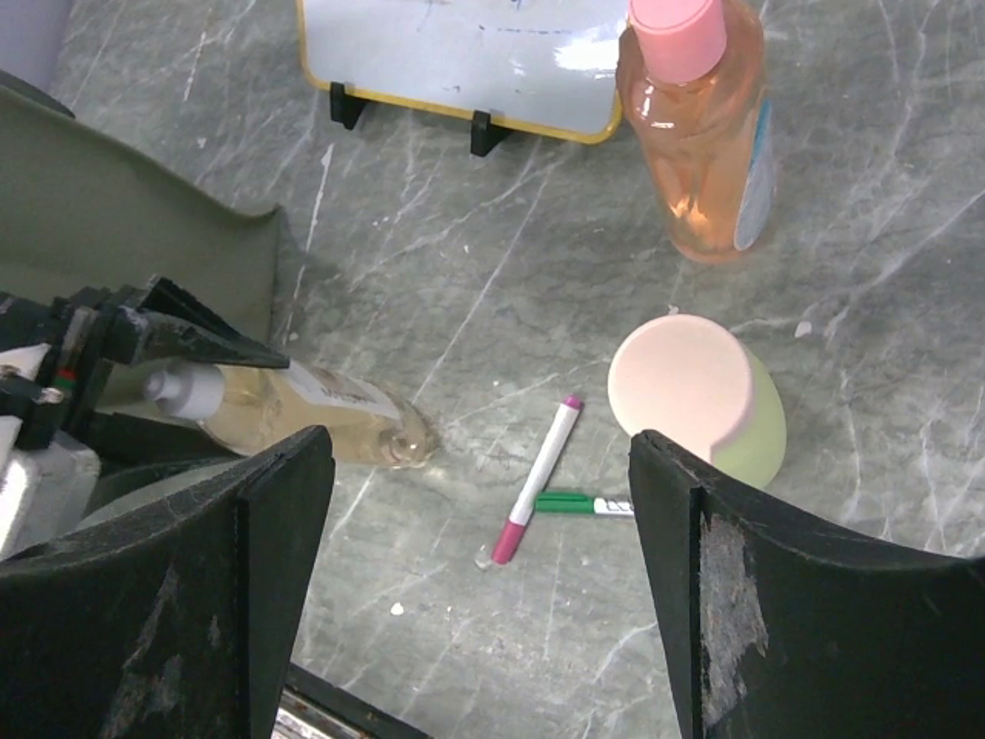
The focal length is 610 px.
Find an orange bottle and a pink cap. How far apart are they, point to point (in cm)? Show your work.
Orange bottle: pixel (693, 60), depth ≈ 21.6 cm
Pink cap: pixel (679, 31), depth ≈ 20.3 cm
Difference across the image ≈ 0.9 cm
Depth difference = 21.6 - 20.3 = 1.3 cm
Straight-line distance = √(difference across the image² + depth difference²) = √(0.9² + 1.3²) = 1.6 cm
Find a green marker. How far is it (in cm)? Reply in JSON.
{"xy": [551, 501], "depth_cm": 39.6}
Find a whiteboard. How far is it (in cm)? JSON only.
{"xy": [528, 62], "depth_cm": 40.9}
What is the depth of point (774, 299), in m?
0.37
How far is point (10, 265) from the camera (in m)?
0.36
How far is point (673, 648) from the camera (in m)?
0.12
